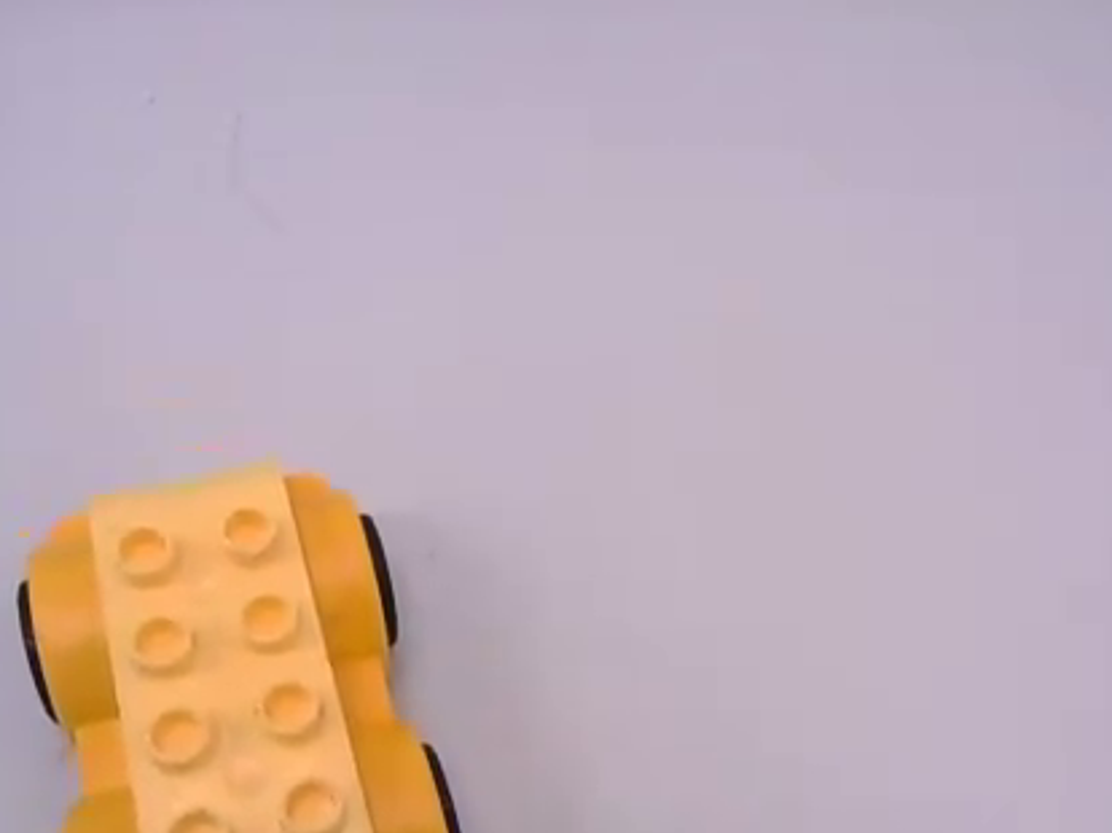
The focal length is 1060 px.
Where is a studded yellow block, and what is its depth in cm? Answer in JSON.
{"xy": [205, 619], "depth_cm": 16.5}
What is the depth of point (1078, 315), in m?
0.305
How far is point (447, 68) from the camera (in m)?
0.299
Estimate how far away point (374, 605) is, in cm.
18.4
